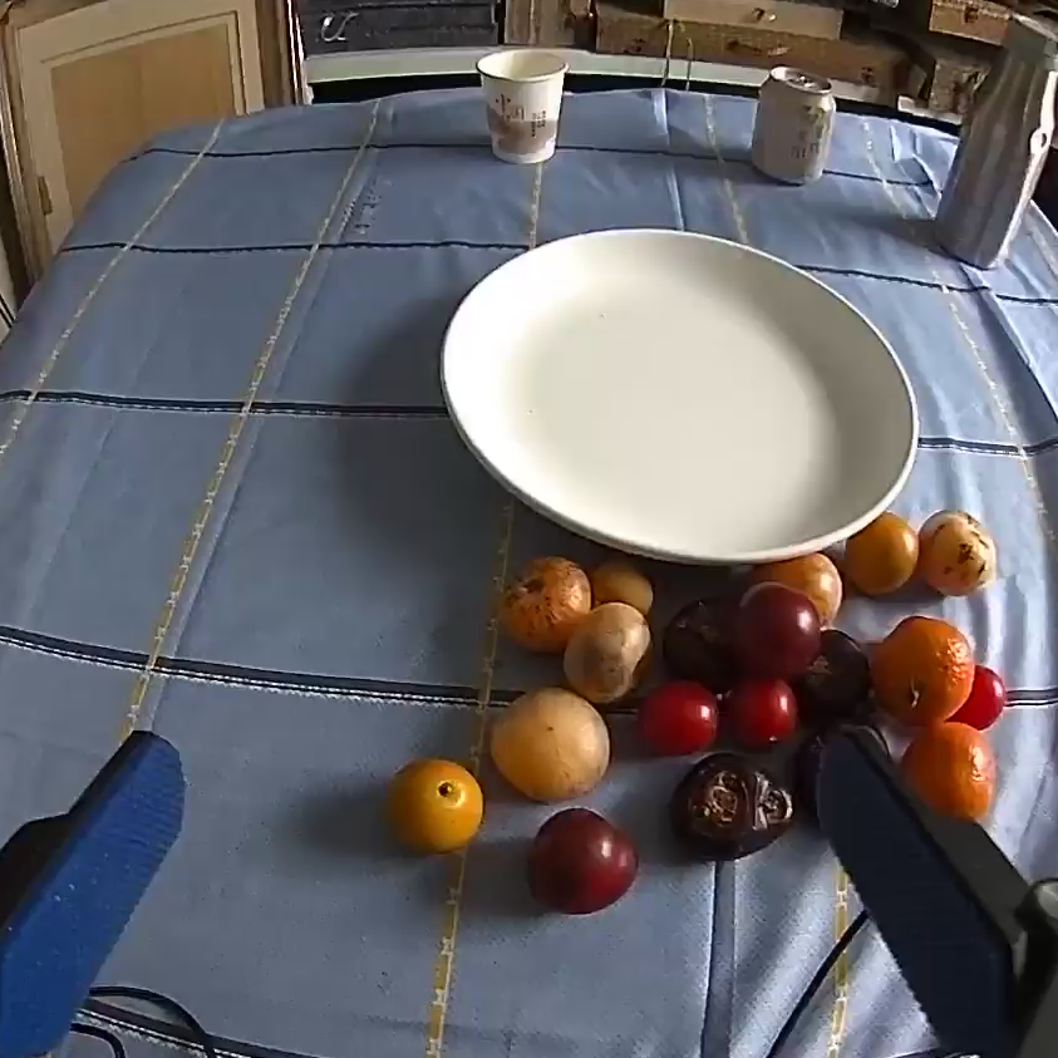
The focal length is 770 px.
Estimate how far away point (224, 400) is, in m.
0.431
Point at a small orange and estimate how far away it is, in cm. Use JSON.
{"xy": [925, 668], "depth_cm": 27.3}
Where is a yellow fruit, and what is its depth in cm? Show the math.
Pixel: (431, 797)
Edges: (387, 805), (482, 805)
Size in pixels = 482 - 387 = 95 px
Actual size: about 3.5 cm
Distance = focal length * actual size / size in pixels = 770 * 3.5 / 95 = 28.4 cm
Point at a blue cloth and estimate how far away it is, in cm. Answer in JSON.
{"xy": [207, 515], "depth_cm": 38.3}
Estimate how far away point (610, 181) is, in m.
0.571
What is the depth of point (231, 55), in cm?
114.2
